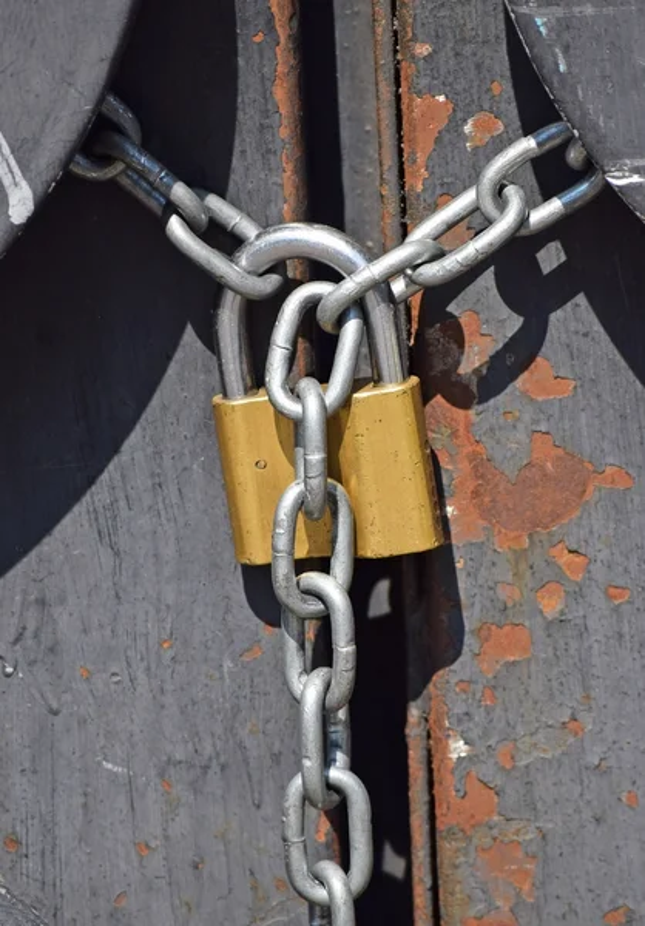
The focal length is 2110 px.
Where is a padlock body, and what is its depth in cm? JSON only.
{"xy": [386, 469], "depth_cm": 59.3}
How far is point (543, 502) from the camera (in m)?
0.631
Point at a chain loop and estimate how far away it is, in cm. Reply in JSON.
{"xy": [289, 344], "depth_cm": 58.3}
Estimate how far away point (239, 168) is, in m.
0.612
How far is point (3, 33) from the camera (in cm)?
56.8
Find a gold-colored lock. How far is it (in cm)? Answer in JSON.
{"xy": [352, 431], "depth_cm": 59.3}
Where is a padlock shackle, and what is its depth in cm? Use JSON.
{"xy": [326, 255], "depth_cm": 58.7}
